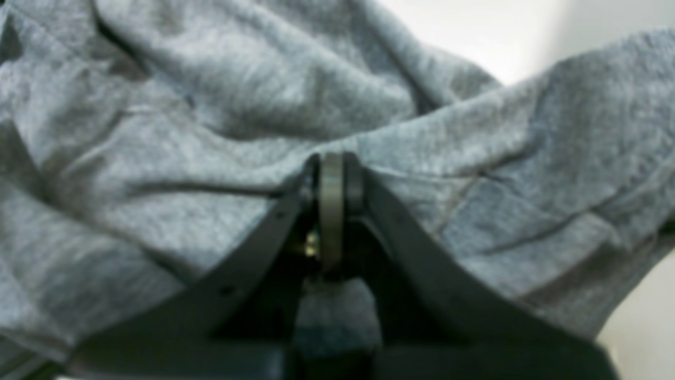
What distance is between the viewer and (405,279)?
0.06 metres

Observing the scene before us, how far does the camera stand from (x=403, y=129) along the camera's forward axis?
0.11 m

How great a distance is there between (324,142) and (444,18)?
6.8 cm

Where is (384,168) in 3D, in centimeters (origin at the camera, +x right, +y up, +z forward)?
(1.7, 0.8, 11.0)

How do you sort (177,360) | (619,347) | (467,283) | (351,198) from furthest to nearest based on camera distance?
(619,347)
(351,198)
(467,283)
(177,360)

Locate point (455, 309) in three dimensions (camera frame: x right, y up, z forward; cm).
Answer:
(2.2, -2.2, 5.3)

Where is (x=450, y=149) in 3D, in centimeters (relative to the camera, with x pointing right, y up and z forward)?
(4.2, 1.5, 10.7)

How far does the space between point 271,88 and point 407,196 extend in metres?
0.07

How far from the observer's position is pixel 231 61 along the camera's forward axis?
115mm

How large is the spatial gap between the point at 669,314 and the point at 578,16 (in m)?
0.13

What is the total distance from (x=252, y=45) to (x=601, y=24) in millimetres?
140

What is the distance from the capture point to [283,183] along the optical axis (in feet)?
0.38

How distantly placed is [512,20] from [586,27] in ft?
0.10

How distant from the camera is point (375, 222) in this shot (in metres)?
0.08

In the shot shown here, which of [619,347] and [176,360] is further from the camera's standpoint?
[619,347]

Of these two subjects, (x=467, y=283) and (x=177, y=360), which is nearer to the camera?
(x=177, y=360)

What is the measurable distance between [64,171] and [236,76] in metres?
0.08

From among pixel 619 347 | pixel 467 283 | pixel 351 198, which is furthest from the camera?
pixel 619 347

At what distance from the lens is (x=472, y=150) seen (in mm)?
108

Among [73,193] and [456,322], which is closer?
[456,322]

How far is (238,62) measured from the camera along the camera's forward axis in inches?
4.55

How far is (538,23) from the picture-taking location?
114 millimetres

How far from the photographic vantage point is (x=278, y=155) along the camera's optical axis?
11.9 cm
